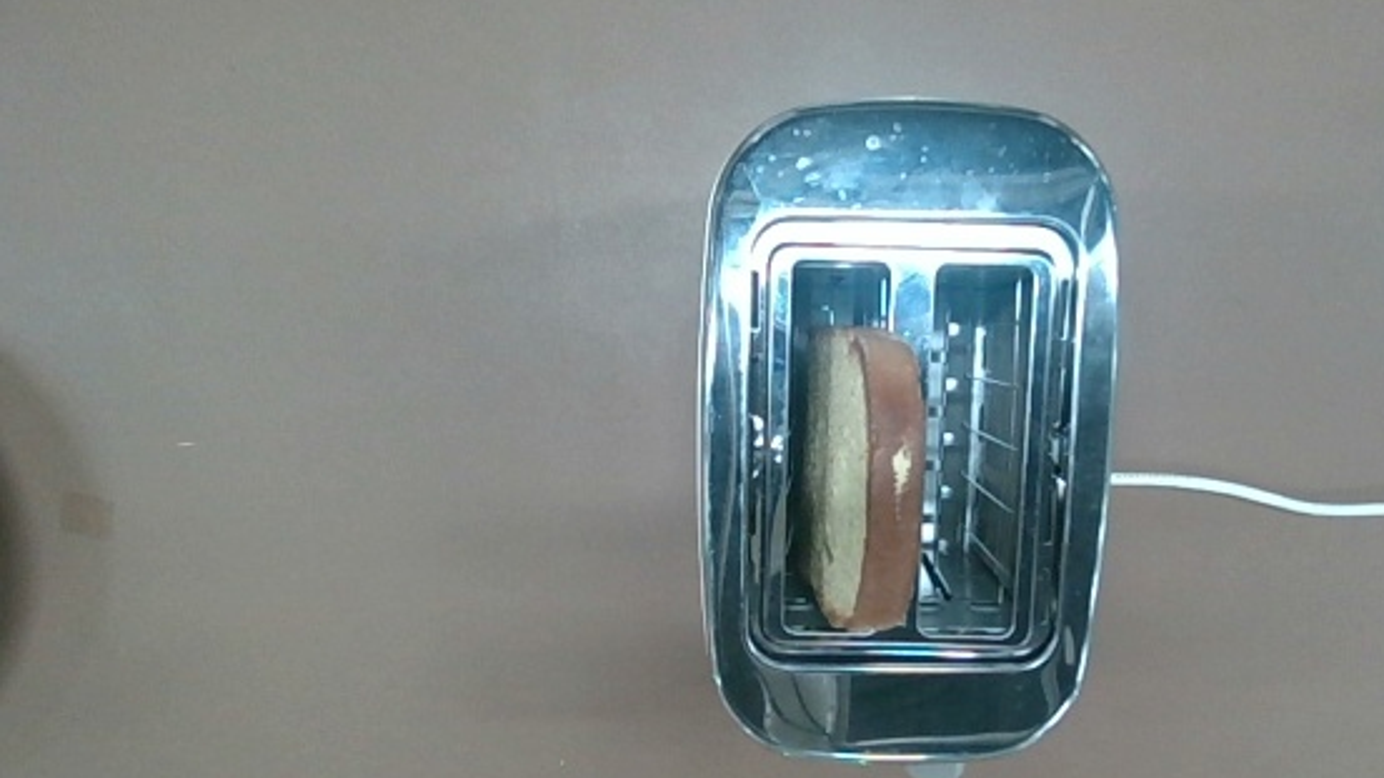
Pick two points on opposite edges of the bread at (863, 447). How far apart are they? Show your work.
Physical size ≈ 10.1 cm
Edges: (863, 328), (863, 631)
Apparent size = 631 - 328 = 303 px
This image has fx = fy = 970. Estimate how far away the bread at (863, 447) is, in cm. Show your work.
Depth = focal length * physical size / apparent size = 970 * 10.1 / 303 = 32.3 cm
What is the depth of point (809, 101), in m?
0.511
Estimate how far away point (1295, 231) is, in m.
0.524
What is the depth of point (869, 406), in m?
0.306
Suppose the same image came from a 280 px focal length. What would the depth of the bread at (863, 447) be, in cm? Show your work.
Depth = focal length * physical size / apparent size = 280 * 10.1 / 303 = 9.3 cm
